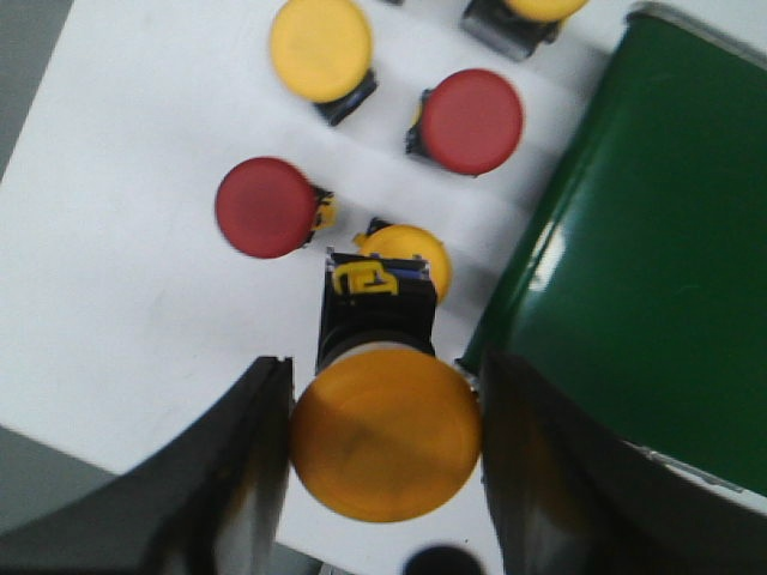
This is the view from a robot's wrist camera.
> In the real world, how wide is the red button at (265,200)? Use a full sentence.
A grasp on the red button at (265,200) requires a jaw opening of about 3.8 cm.
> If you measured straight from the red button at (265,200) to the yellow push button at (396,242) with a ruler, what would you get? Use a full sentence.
The segment joining the red button at (265,200) and the yellow push button at (396,242) has a length of 5.2 cm.
